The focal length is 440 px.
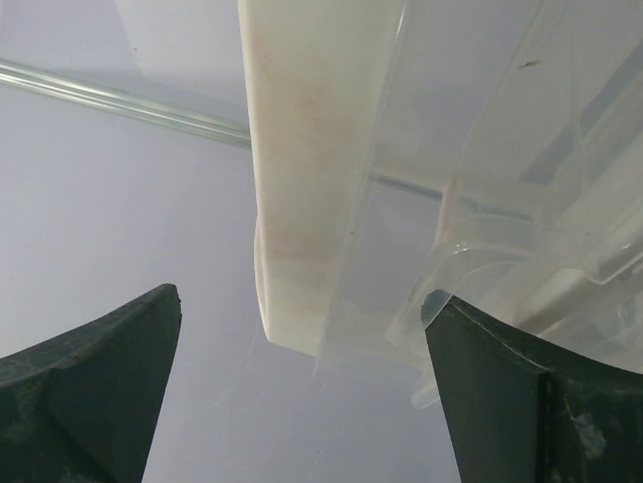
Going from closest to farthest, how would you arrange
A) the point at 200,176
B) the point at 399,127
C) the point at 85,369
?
the point at 85,369 < the point at 399,127 < the point at 200,176

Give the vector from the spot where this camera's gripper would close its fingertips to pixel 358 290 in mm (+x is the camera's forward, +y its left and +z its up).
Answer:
(482, -60, -51)

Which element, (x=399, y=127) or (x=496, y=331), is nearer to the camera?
(x=496, y=331)

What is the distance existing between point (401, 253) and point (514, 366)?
1.897ft

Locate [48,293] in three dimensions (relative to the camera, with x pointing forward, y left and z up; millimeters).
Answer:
(604, 390, -74)

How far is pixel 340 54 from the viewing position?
0.078m

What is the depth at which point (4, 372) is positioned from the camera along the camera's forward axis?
7.4cm

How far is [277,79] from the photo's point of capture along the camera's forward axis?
0.086 meters

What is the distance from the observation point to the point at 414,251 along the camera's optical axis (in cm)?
66.0

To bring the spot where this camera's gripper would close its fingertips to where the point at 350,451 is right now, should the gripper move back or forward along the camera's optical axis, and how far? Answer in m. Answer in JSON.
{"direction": "forward", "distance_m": 0.398}

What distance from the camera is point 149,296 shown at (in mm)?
130

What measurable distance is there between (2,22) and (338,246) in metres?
0.808

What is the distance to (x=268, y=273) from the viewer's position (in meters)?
0.157

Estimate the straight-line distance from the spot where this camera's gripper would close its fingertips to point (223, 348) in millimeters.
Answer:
476

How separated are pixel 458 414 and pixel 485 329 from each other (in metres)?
0.029

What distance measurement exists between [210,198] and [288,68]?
0.625 m

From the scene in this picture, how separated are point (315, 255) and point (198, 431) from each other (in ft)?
1.636

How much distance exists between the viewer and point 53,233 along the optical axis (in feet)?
2.110

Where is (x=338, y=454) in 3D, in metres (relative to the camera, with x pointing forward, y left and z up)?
(0.544, -0.021, -0.269)

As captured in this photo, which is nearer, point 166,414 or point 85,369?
point 85,369

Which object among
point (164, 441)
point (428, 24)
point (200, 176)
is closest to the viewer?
point (428, 24)

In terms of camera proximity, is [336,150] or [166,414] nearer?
[336,150]

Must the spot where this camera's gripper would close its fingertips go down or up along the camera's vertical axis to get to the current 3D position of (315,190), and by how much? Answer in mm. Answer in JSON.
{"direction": "up", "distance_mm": 33}

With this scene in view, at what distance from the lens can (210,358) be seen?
58.3cm

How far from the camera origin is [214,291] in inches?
24.49

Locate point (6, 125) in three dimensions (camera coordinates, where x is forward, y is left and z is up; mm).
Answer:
(721, 538, 198)

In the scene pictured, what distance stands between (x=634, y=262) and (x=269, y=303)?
12.6 centimetres
